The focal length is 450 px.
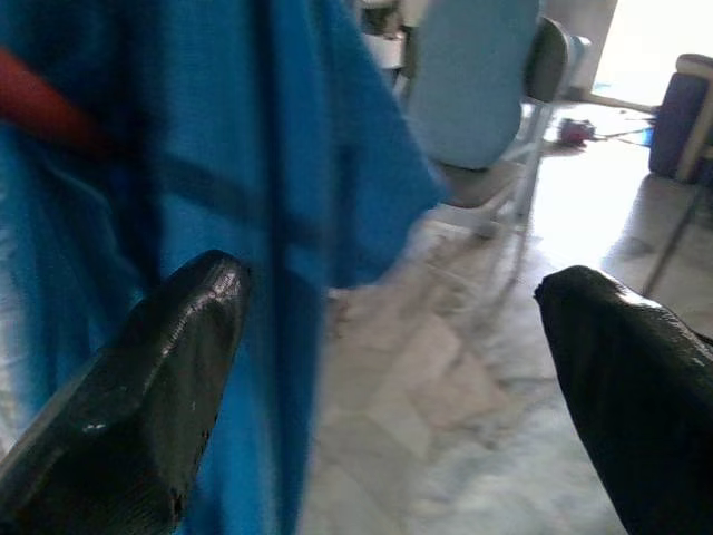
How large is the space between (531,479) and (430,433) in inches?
8.13

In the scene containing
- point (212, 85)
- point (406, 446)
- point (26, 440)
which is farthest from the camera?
point (406, 446)

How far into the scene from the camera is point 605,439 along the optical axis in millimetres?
77

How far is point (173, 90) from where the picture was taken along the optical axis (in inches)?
3.87

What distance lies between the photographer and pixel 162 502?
6.3 cm

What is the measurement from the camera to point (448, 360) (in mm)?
1082

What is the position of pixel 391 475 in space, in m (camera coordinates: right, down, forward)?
(0.068, 0.409, 0.880)

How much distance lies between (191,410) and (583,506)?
3.164 feet

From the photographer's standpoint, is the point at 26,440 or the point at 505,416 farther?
the point at 505,416

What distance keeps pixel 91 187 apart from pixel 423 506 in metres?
0.888

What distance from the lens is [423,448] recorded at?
3.003ft

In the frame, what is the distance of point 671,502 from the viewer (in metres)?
0.064

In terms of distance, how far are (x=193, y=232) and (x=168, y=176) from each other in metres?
0.014

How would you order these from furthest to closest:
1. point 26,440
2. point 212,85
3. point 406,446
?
point 406,446 → point 212,85 → point 26,440

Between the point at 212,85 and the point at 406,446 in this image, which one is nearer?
the point at 212,85

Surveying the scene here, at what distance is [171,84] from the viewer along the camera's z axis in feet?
0.322

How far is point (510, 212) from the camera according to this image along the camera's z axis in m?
1.046

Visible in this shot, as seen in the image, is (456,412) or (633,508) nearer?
(633,508)

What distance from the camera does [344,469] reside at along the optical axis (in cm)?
89.4

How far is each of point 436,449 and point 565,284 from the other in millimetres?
909

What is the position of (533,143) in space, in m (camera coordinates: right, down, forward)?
(0.395, -0.274, 1.007)

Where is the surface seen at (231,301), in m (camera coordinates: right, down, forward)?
(-0.024, 0.007, 0.088)

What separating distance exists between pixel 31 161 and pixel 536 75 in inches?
42.52
